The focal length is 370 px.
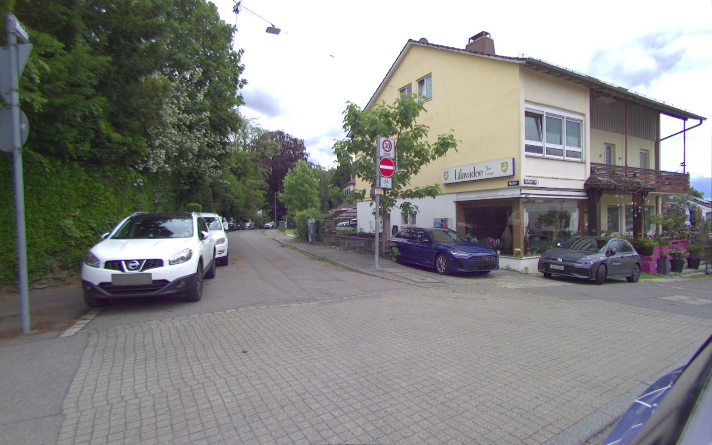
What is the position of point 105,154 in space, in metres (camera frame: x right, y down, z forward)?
(-5.95, -1.48, 8.94)

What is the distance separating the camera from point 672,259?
1625 cm

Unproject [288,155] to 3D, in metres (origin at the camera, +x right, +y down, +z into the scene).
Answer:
(-13.61, -12.95, 79.40)

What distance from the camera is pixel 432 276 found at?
10.4m

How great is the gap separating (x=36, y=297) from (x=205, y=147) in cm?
840

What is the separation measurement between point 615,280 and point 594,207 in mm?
3637

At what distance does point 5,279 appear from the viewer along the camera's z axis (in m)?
6.93

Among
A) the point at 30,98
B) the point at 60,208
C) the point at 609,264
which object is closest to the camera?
the point at 30,98

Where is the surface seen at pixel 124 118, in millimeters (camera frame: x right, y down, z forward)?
(-5806, -2459, 9436)

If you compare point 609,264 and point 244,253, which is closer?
point 609,264

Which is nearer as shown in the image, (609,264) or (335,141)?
(609,264)

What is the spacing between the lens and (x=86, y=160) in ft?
28.1

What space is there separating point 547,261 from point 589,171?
5600 millimetres

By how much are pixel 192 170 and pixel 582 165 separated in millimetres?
15337

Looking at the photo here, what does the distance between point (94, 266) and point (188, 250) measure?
1.38 meters

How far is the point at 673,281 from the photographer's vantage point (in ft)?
42.5

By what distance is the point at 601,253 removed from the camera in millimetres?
11173

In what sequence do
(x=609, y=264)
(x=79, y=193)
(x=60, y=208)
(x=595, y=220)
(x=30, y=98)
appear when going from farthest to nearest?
(x=595, y=220) > (x=609, y=264) > (x=79, y=193) > (x=60, y=208) > (x=30, y=98)

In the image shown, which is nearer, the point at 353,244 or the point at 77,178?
the point at 77,178

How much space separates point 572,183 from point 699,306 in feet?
23.8

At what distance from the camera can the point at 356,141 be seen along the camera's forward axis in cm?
1303

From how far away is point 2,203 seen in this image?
6.74m

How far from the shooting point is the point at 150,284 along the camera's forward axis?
6.04 metres
